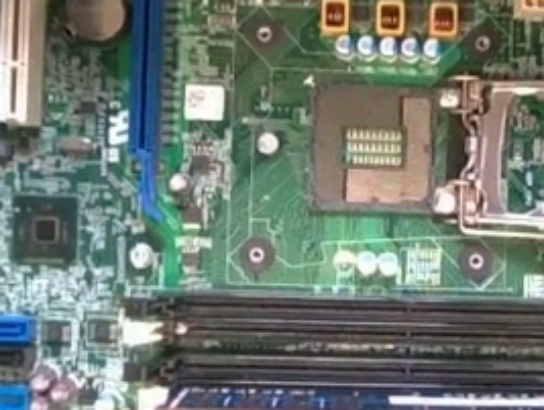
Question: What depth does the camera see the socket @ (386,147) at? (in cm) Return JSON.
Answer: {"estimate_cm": 27.4}

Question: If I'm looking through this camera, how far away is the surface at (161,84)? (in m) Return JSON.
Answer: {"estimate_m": 0.281}

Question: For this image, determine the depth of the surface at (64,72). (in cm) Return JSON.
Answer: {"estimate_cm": 28.3}

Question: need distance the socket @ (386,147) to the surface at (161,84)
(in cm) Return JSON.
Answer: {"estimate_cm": 7.9}

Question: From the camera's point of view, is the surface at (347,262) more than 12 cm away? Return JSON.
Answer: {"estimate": true}

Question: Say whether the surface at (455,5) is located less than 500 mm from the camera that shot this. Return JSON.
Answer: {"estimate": true}

